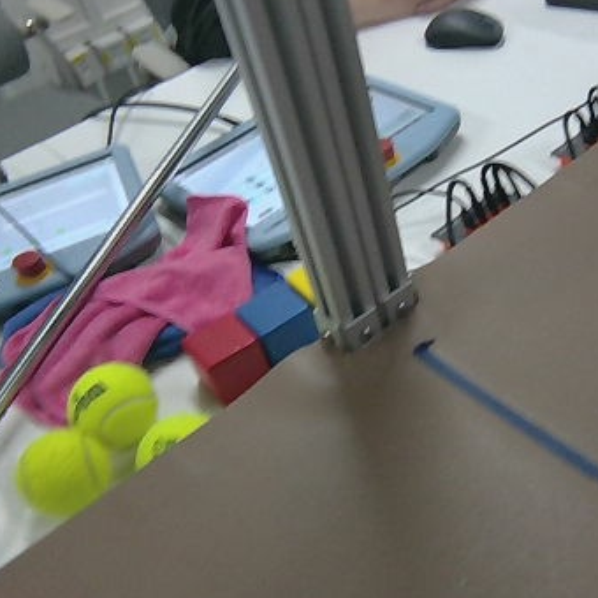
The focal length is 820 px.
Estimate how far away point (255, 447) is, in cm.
49.7
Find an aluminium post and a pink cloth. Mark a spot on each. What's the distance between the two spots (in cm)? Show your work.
Aluminium post: at (298, 101), depth ≈ 43.7 cm
Pink cloth: at (148, 303), depth ≈ 71.7 cm
Difference across the image ≈ 20.2 cm
Depth difference = 71.7 - 43.7 = 28.0 cm
Straight-line distance = √(difference across the image² + depth difference²) = √(20.2² + 28.0²) = 34.5 cm
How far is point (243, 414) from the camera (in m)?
0.518
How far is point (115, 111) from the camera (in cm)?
108.5
